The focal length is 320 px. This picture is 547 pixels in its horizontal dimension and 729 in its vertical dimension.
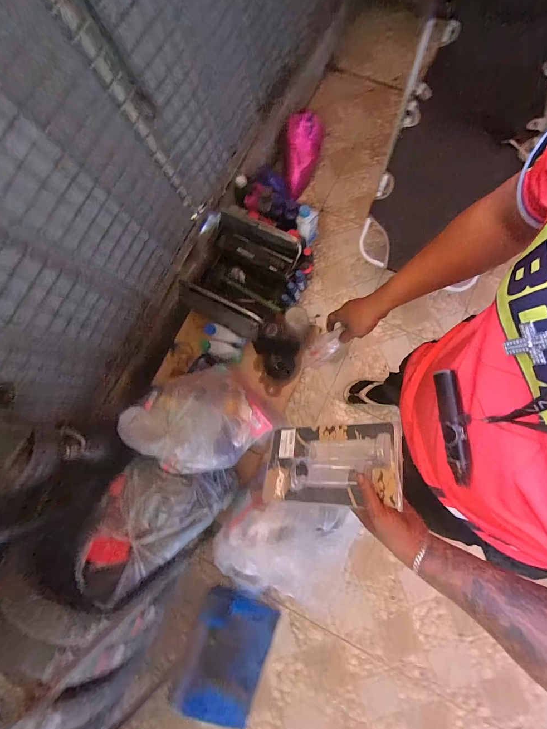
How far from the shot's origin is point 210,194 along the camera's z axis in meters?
1.343

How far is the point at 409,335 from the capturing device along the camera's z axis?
134.5cm

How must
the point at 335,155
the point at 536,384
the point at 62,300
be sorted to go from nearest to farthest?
the point at 536,384 → the point at 62,300 → the point at 335,155

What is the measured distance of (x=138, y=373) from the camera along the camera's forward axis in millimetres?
1328

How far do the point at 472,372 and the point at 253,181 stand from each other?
1.376 metres

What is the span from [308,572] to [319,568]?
4.0 centimetres

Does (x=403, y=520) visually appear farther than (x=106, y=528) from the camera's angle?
No

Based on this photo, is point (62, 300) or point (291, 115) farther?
point (291, 115)

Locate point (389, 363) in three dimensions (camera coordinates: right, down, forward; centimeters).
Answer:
(52.8, -1.4, 134.2)

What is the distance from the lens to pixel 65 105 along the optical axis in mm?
802

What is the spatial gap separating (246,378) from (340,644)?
1.069m

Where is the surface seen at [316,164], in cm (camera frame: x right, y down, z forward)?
(23.4, -102.3, 153.4)

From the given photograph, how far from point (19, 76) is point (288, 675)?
1.890m

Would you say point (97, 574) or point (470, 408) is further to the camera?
point (97, 574)

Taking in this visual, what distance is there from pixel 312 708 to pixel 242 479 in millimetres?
831

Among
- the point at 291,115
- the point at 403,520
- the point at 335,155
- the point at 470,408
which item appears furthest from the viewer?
the point at 335,155

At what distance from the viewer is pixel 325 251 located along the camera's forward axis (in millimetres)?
1474

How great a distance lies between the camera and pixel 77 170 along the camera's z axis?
0.872 metres

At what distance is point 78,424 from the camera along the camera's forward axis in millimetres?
1117

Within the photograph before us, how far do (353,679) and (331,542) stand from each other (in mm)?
533

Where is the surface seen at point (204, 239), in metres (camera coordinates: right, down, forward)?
(-0.271, -0.541, 1.368)

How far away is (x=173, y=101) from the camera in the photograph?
101.4 cm

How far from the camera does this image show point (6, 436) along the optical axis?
3.193ft
